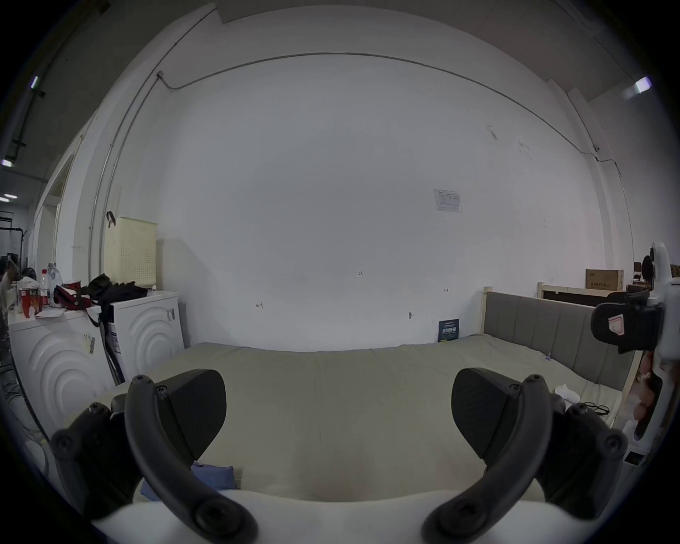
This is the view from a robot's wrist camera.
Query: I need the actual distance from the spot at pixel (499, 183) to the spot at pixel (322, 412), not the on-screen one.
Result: roughly 203 cm
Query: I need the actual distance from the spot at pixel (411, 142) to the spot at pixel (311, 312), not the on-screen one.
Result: roughly 142 cm
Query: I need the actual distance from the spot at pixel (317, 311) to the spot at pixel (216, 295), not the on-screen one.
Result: roughly 72 cm
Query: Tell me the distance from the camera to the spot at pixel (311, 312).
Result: roughly 123 cm
